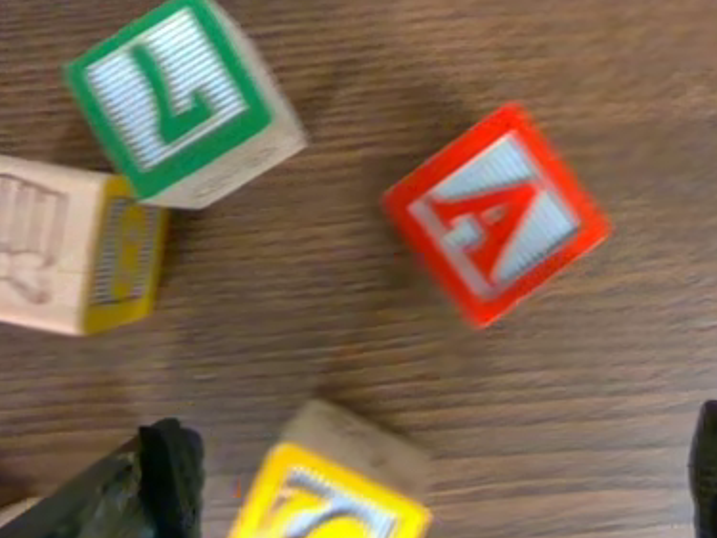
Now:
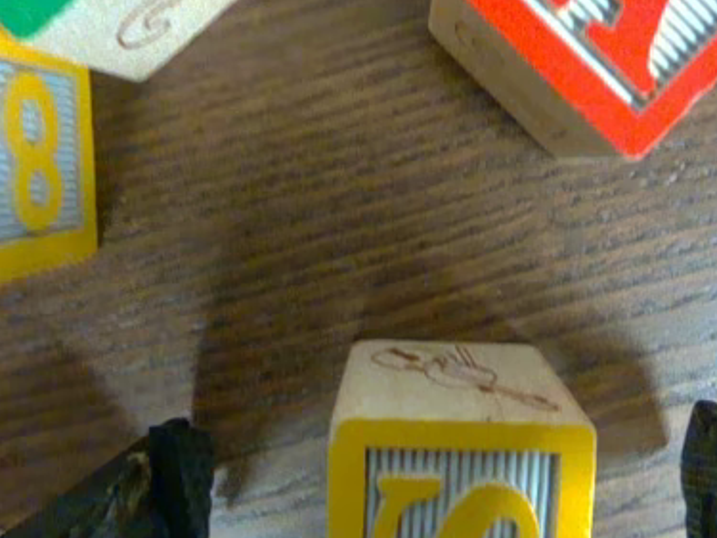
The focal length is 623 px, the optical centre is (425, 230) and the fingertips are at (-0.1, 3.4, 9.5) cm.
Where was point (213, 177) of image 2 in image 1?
[233, 278]
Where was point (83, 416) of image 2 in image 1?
[110, 424]
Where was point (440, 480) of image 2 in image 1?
[324, 503]
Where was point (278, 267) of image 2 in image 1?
[263, 347]
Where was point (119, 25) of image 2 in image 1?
[197, 188]
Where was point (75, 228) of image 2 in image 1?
[139, 298]
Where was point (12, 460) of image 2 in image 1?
[54, 447]
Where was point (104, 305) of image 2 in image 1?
[145, 350]
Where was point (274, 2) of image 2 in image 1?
[294, 173]
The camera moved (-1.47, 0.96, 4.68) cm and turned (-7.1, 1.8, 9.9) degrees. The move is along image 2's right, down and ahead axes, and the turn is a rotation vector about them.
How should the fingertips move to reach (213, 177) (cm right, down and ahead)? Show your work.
Same point in image 1: (233, 278)
Lens distortion: small
Without the rotation = (233, 278) rotated by (7.1, -1.8, -9.9) degrees = (217, 235)
Parallax in y = 235 - 177 = 58 px
Pixels from centre = 235 - 230 = 5 px
Depth = (focal length * move down - pixels from centre * move ahead) / parallax = (623 * 0.96 - 5 * 4.68) / 58 = (598.08 - 23.4) / 58 = 574.68 / 58 = 9.9 cm
Right of the camera = (x - centre x) * depth / focal length = (213 - 425) * 9.9 / 623 = -3.4 cm
Down from the camera = (y - centre y) * depth / focal length = (177 - 230) * 9.9 / 623 = -0.8 cm
Offset = (right, down, depth) - fingertips = (-3.4, -0.8, 9.9) - (-0.1, 3.4, 9.5) = (-3.3, -4.2, 0.4) cm
Is that point where the fingertips would close? no
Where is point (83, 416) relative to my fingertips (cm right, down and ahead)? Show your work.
Same point in image 1: (110, 424)
Lens distortion: small
Without the rotation = (110, 424) rotated by (7.1, -1.8, -9.9) degrees = (128, 396)
Parallax in x = 128 - 83 = 45 px
Pixels from centre = 128 - 425 = -297 px
Depth = (focal length * move right - pixels from centre * move ahead) / parallax = (623 * (-1.47) - (-297) * 4.68) / 45 = (-915.81 - (-1389.96)) / 45 = 474.15 / 45 = 10.5 cm
Right of the camera = (x - centre x) * depth / focal length = (83 - 425) * 10.5 / 623 = -5.8 cm
Down from the camera = (y - centre y) * depth / focal length = (416 - 230) * 10.5 / 623 = 3.1 cm
Offset = (right, down, depth) - fingertips = (-5.8, 3.1, 10.5) - (-0.1, 3.4, 9.5) = (-5.7, -0.3, 1.0) cm
Is that point where the fingertips would close? no
